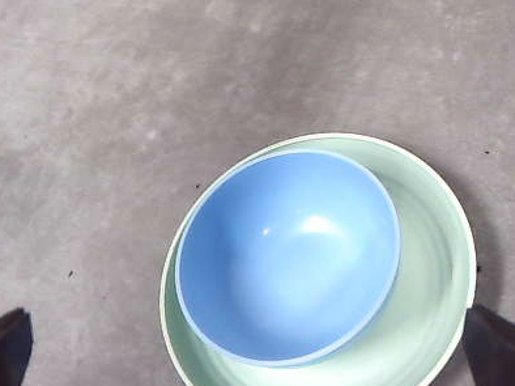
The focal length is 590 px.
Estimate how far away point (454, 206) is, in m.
0.349
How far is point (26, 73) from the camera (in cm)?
63.6
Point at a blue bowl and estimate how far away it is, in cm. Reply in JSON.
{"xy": [286, 261], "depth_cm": 39.6}
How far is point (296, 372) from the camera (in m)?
0.359
